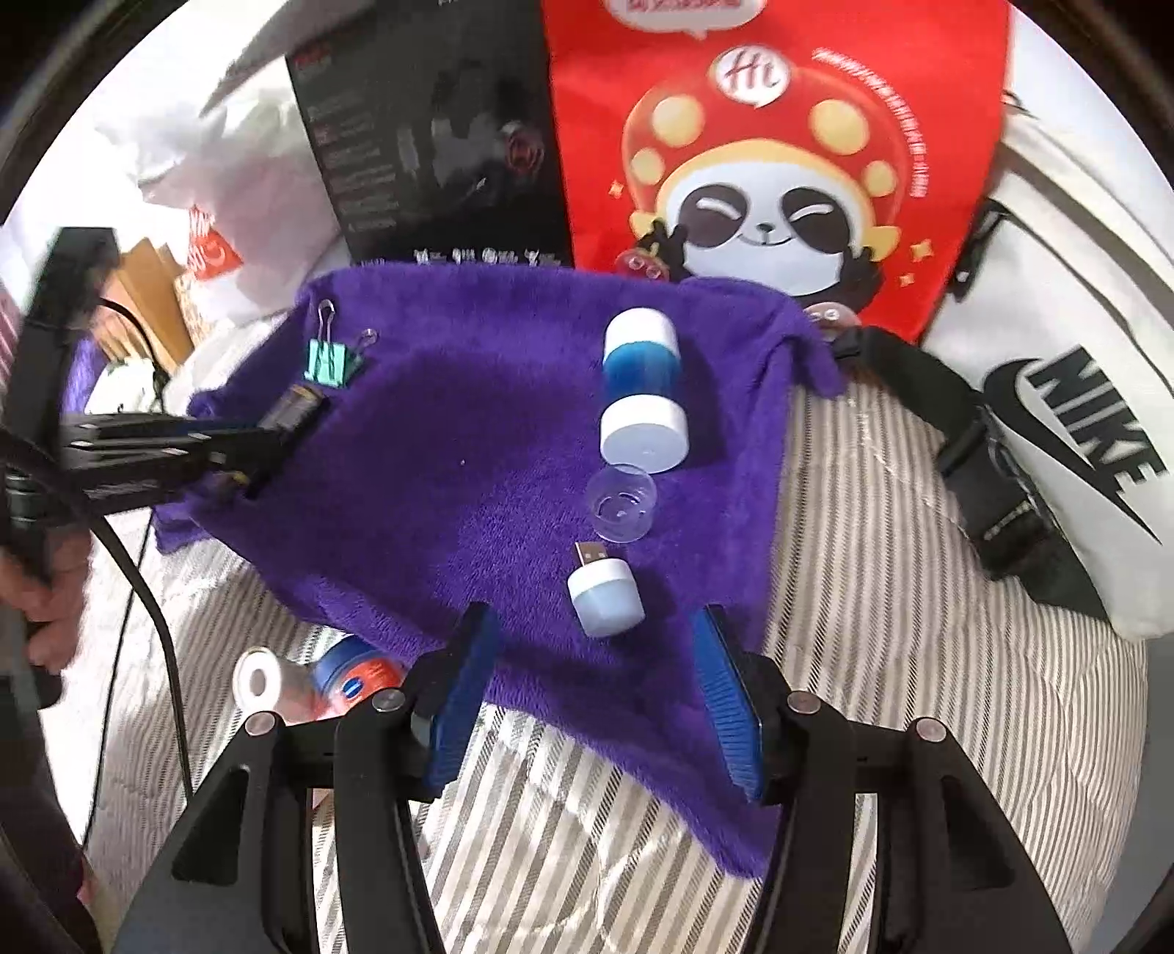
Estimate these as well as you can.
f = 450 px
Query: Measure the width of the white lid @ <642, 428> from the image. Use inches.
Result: I'd put it at 1.3 inches.
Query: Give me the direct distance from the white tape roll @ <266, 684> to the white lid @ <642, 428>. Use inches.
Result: The distance is about 7.2 inches.
